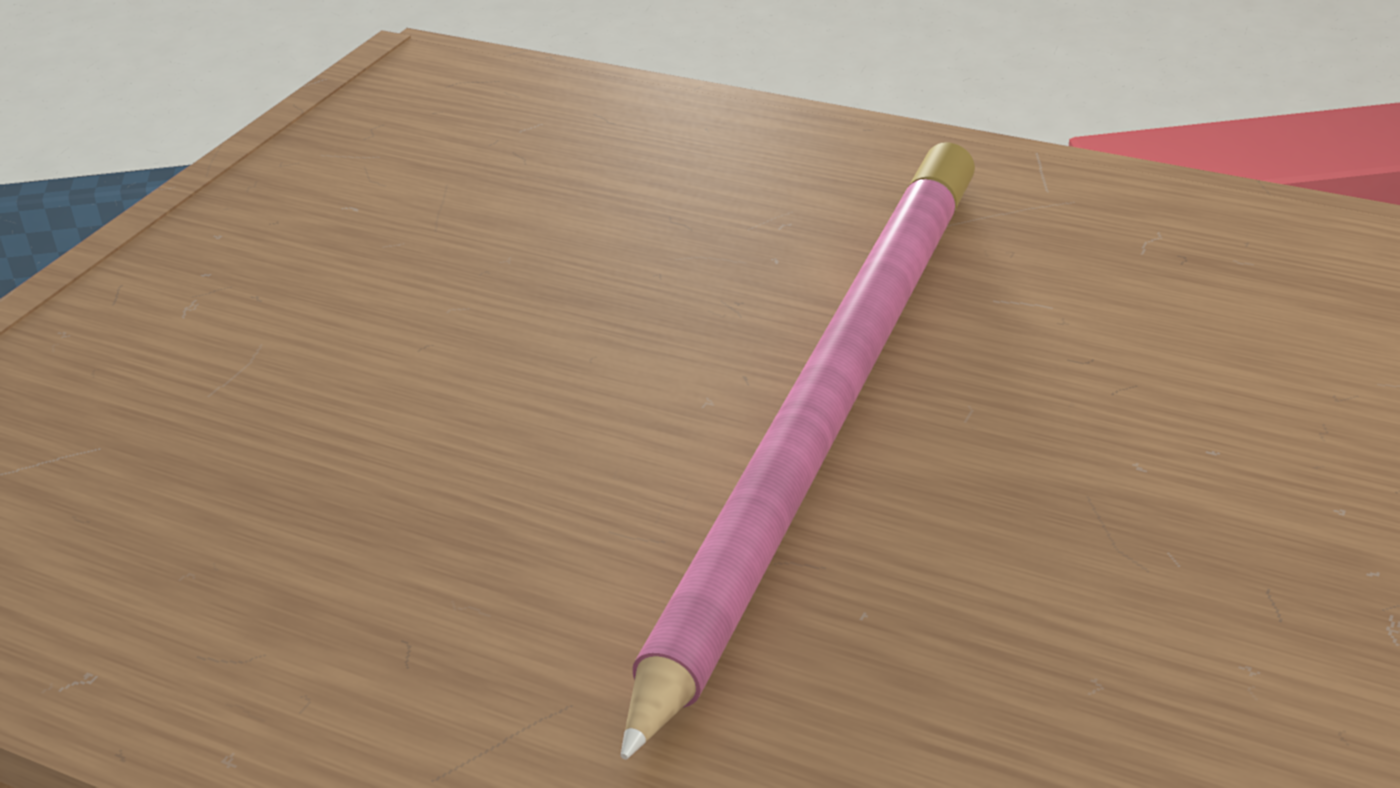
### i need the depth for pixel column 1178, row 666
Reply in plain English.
Around 0.199m.

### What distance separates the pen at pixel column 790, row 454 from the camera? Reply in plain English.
The depth is 0.220m.

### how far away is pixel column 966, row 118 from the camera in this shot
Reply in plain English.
Somewhere near 3.279m.

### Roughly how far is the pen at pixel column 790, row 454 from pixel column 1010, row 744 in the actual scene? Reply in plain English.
Roughly 0.047m.

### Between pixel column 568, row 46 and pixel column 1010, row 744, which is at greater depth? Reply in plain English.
Pixel column 568, row 46 is further.

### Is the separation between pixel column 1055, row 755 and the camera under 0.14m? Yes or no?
No

